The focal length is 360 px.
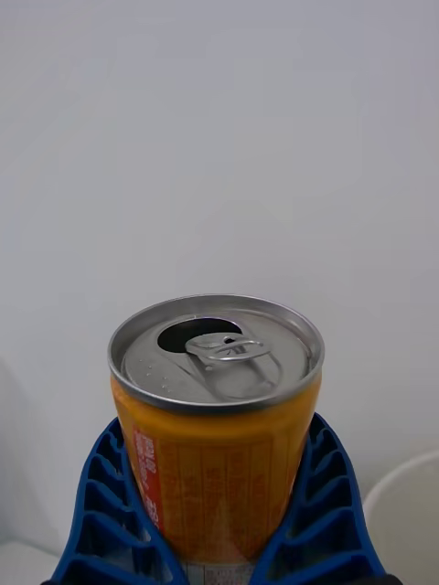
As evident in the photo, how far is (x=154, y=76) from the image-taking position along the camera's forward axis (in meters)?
0.363

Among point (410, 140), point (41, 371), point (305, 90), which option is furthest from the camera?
point (41, 371)

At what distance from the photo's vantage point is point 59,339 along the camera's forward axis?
0.532 metres

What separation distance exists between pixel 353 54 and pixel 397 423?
307 mm

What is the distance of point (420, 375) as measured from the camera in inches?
11.50

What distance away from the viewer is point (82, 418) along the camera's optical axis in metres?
0.555

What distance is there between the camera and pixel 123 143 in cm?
39.9

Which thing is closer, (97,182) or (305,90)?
(305,90)

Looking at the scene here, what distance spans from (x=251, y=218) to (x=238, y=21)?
0.173m

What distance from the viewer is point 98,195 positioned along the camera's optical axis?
43.5 centimetres

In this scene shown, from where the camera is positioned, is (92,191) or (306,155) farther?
(92,191)

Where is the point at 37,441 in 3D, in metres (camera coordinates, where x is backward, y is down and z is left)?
(-0.636, 0.266, 0.323)

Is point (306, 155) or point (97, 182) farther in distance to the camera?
point (97, 182)

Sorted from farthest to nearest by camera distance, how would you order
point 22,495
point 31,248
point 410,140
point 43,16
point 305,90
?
point 22,495 → point 31,248 → point 43,16 → point 305,90 → point 410,140

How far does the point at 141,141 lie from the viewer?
387mm

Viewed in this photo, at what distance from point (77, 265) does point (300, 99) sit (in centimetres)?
33.6

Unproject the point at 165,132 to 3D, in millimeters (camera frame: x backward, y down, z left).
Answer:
(-372, -168, 55)

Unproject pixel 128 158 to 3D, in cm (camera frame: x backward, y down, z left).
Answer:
(-40.2, -15.2, 10.1)

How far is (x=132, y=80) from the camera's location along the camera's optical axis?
37.5cm

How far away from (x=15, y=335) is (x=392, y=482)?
56.0 centimetres

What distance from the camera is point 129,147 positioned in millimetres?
397

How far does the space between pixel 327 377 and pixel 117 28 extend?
16.12 inches

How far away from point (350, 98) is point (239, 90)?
10.1cm
